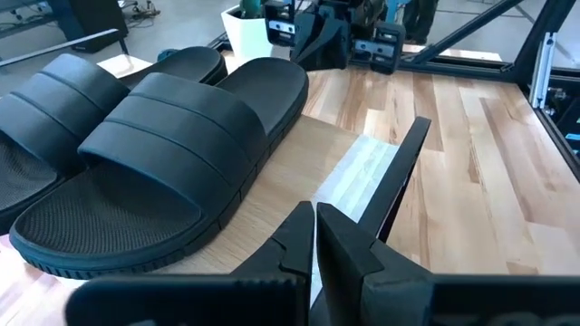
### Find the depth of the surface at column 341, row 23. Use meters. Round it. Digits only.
0.33

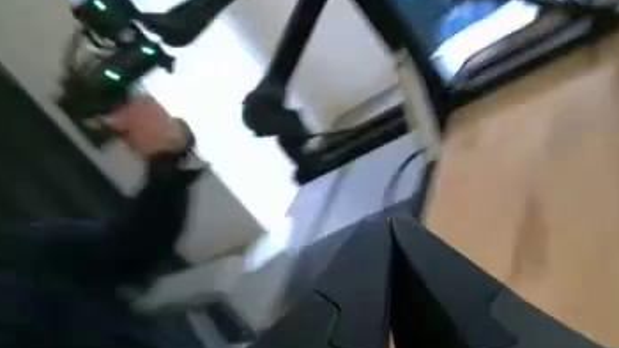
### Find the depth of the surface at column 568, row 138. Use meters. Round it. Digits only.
0.52

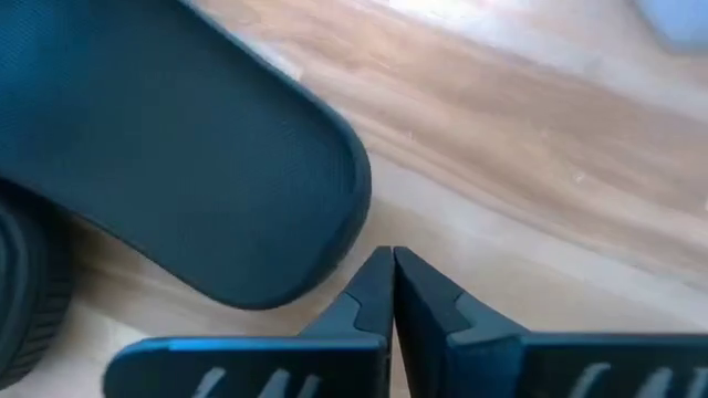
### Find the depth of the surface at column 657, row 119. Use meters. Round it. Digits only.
0.14

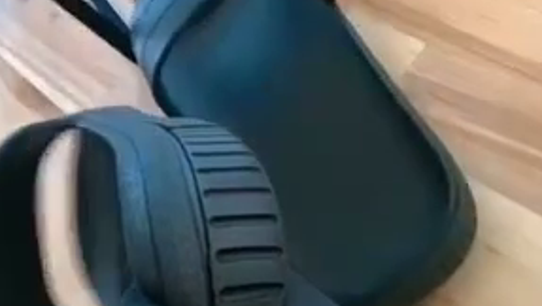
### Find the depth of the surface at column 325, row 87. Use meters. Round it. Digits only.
0.28

